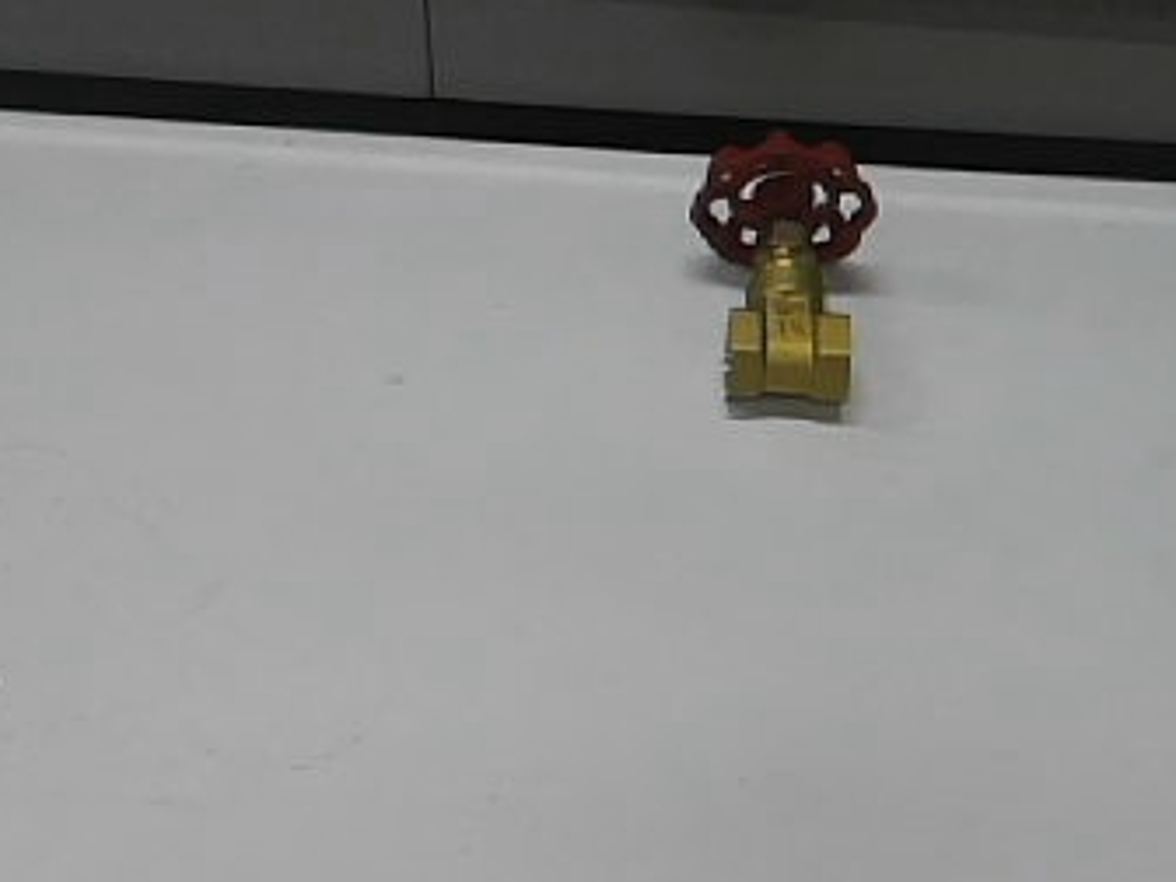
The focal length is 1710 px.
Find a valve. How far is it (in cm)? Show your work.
Pixel: (785, 208)
Endpoints: (755, 397), (794, 141)
Span in the image = √((794 - 755)² + (397 - 141)²) = 259 px
Physical span ≈ 7.4 cm
Depth = focal length · physical span / span in the image = 1710 · 7.4 / 259 = 48.9 cm
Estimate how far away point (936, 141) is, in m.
0.56
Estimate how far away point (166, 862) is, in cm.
36.6
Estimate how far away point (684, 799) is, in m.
0.39
